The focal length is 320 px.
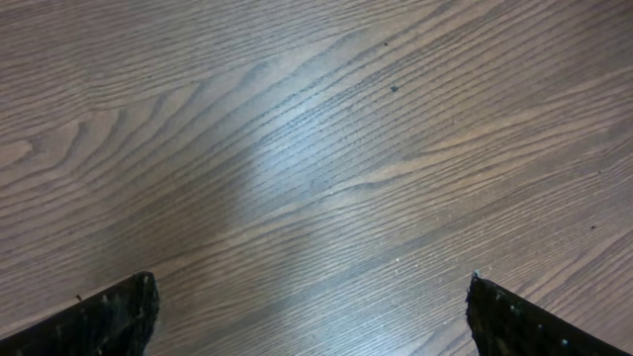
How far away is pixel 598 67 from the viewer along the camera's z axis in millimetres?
329

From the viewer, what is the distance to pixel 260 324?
0.891ft

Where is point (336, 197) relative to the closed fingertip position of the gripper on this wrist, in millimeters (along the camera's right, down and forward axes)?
(17, -18, 186)

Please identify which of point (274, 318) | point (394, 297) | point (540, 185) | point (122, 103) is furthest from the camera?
point (540, 185)

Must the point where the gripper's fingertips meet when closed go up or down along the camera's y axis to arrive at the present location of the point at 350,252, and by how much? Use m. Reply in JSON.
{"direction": "down", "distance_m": 0.032}

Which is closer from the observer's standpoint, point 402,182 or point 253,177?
point 253,177

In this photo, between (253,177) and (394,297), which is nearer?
(253,177)

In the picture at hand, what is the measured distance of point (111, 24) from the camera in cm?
24.4

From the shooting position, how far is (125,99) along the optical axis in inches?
9.74

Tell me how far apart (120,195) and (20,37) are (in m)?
0.134

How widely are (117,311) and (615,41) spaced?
0.474 m

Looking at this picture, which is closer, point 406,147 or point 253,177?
point 253,177

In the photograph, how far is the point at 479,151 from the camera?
0.306 meters

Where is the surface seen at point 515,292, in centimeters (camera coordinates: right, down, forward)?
(19.7, 11.3, 31.8)

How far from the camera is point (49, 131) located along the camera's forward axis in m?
0.238

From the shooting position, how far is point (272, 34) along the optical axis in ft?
0.875

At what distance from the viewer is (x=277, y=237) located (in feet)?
0.893

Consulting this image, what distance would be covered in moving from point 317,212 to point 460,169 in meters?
0.142

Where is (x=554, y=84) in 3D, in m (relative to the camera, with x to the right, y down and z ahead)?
(0.238, -0.095, 0.320)

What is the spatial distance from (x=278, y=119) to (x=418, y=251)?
0.573 feet

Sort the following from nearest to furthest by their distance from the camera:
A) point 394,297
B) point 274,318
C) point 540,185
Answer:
1. point 274,318
2. point 394,297
3. point 540,185

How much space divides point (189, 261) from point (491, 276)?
0.919ft

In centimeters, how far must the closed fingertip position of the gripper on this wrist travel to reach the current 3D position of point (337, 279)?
19.7

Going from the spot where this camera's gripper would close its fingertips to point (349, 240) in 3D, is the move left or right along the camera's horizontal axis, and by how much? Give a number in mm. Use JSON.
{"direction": "right", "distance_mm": 29}

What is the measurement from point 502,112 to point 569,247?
6.26 inches

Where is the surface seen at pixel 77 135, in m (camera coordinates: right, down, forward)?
(-0.183, -0.033, 0.242)

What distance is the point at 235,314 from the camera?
267 millimetres
